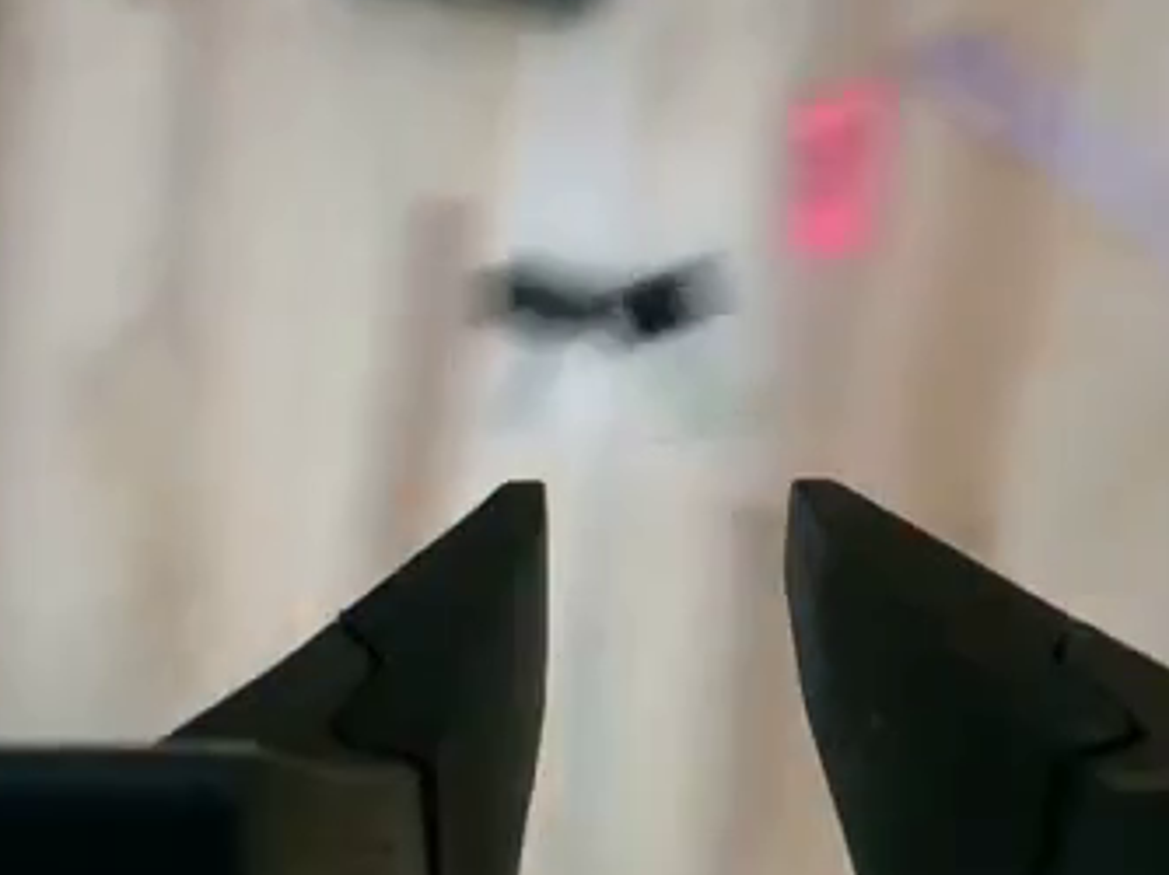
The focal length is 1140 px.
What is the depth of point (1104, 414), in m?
0.341
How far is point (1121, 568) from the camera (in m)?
0.343
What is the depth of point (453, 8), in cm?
38.5
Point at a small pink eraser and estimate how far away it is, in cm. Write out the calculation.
Position in the image: (838, 124)
Edge pixels: (835, 258), (846, 87)
Span in the image = sqrt((846 - 835)^2 + (258 - 87)^2) = 171 px
True span: about 5.4 cm
Distance from the camera = focal length * true span / span in the image = 1140 * 5.4 / 171 = 36.0 cm
